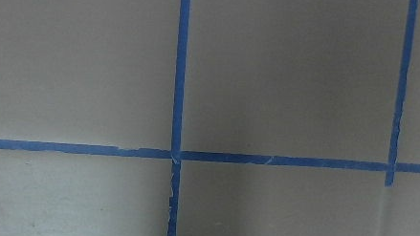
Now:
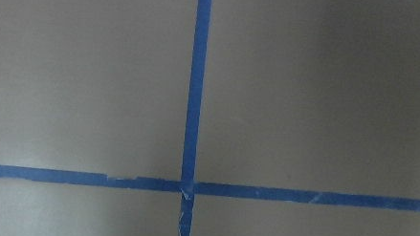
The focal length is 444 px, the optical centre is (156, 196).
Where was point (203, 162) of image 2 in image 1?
[186, 136]
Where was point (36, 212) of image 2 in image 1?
[68, 175]
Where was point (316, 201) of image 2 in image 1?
[269, 162]
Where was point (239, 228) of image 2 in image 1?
[214, 184]
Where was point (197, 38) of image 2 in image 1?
[179, 48]
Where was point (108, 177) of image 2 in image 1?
[119, 148]
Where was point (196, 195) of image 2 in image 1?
[182, 160]
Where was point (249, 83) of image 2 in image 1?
[217, 79]
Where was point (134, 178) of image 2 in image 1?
[137, 148]
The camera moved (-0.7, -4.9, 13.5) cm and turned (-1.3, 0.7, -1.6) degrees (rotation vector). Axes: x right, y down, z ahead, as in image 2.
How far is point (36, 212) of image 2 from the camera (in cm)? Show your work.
In image 1: (68, 175)
Lens distortion: small
With the camera's turn undone = (68, 175) rotated by (1.3, -0.7, 1.6) degrees = (63, 162)
Disparity in y = 162 − 212 = -50 px
Pixels from centre = 162 − 196 = -34 px
Depth = (focal length × move down − pixels from centre × move ahead) / disparity = (444 × (-4.9) − (-34) × 13.5) / (-50) = (-2175.6 − (-459)) / (-50) = -1716.6 / (-50) = 34.3 cm
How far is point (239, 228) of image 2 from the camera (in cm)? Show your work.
In image 1: (214, 184)
Lens distortion: small
With the camera's turn undone = (214, 184) rotated by (1.3, -0.7, 1.6) degrees = (209, 175)
Disparity in y = 175 − 228 = -53 px
Pixels from centre = 175 − 196 = -21 px
Depth = (focal length × move down − pixels from centre × move ahead) / disparity = (444 × (-4.9) − (-21) × 13.5) / (-53) = (-2175.6 − (-283.5)) / (-53) = -1892.1 / (-53) = 35.7 cm
